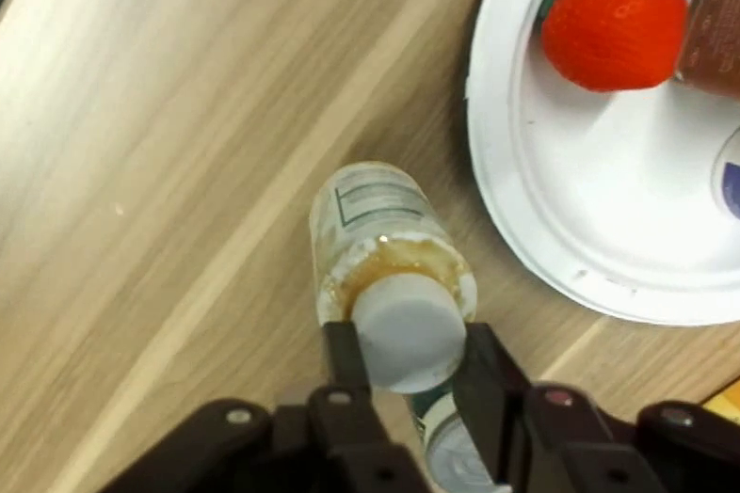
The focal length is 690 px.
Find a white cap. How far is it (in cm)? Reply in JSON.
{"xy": [409, 320], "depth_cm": 16.3}
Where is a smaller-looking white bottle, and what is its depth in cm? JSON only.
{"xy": [396, 285], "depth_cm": 16.6}
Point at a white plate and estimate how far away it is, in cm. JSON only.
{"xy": [593, 160], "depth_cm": 28.6}
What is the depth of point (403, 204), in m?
0.200
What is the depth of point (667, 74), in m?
0.232
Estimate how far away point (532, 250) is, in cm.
28.1
